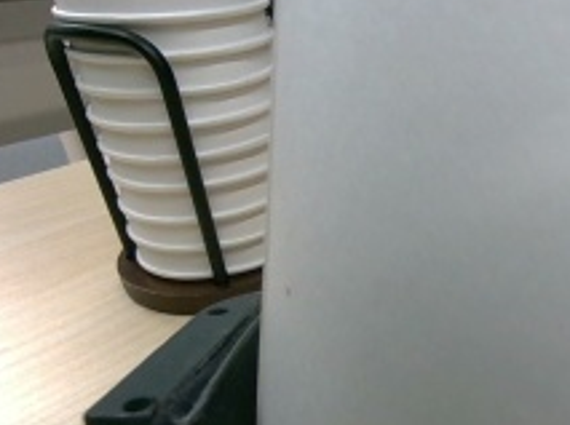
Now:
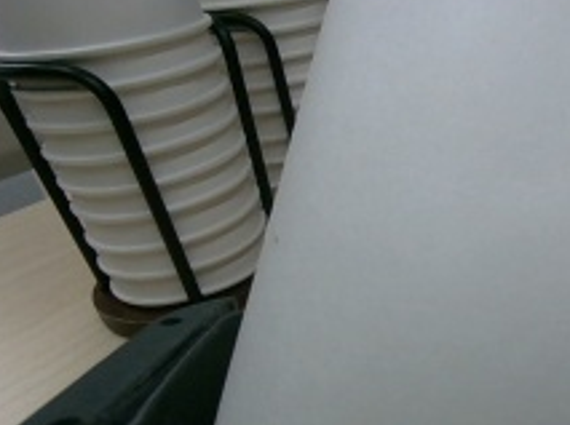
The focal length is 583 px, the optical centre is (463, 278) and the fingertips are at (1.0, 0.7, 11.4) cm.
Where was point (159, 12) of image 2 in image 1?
out of view
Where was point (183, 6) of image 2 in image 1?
out of view
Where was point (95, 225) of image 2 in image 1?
[130, 192]
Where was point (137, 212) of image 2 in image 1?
[174, 184]
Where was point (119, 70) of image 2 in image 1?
[174, 41]
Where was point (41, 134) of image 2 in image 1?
[88, 96]
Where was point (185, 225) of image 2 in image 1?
[219, 202]
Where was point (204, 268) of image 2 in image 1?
[232, 247]
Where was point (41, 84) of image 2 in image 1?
[96, 46]
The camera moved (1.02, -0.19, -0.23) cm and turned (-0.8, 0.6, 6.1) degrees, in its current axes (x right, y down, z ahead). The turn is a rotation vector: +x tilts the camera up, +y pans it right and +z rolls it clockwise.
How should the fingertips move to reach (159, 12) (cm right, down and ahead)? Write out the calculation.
Same point in image 1: out of view, so can't triangulate
Depth by eye ≈ 23.1 cm
Right of the camera ≈ -12.2 cm
Down from the camera ≈ -10.7 cm
Offset = (right, down, depth) - fingertips = (-12.2, -10.7, 23.1) - (1.0, 0.7, 11.4) = (-13.2, -11.4, 11.7) cm
Between the fingers? no
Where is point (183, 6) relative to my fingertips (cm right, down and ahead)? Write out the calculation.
Same point in image 1: out of view, so can't triangulate
Depth by eye ≈ 24.1 cm
Right of the camera ≈ -11.7 cm
Down from the camera ≈ -11.4 cm
Offset = (right, down, depth) - fingertips = (-11.7, -11.4, 24.1) - (1.0, 0.7, 11.4) = (-12.7, -12.1, 12.7) cm
Between the fingers? no
